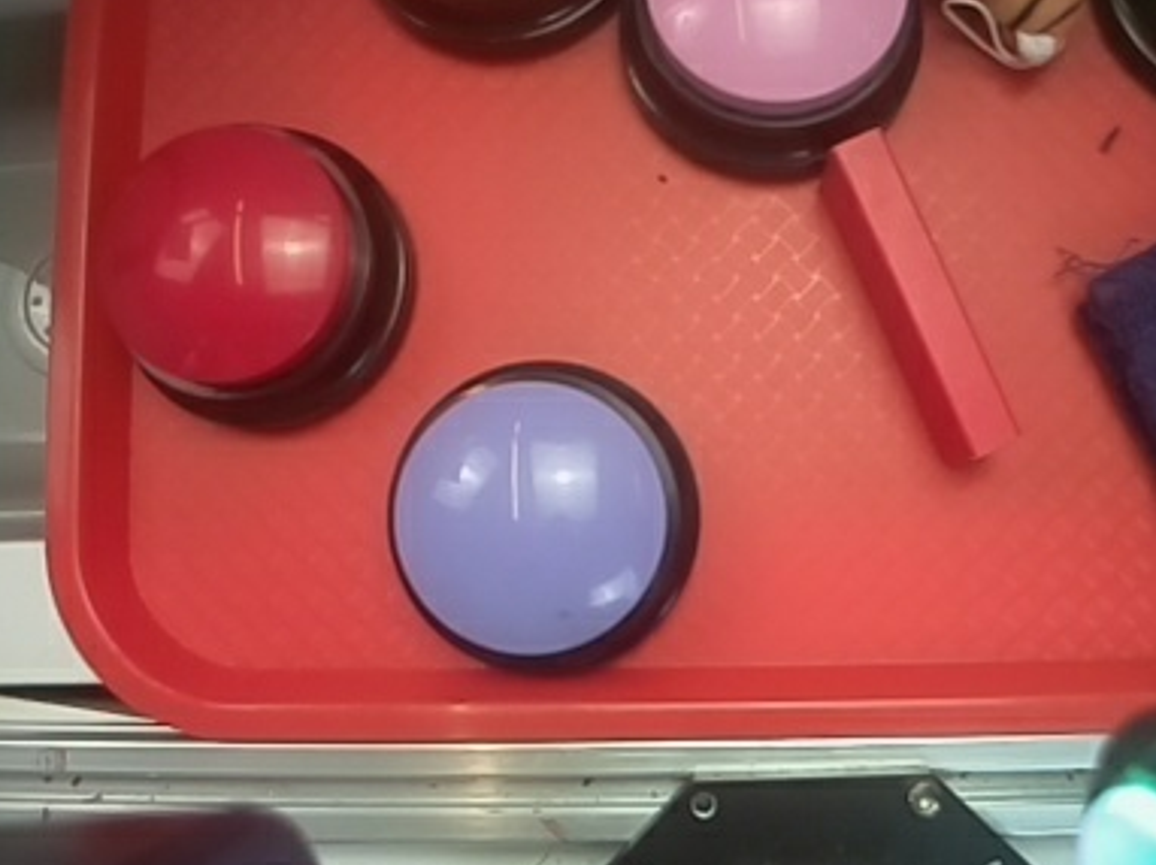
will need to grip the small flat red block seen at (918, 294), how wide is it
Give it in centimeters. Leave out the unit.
2.1
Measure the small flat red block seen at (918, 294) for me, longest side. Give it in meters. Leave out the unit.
0.090
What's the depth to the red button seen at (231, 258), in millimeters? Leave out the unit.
256
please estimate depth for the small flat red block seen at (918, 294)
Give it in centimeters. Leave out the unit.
26.0
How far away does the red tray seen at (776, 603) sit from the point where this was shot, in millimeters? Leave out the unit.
287
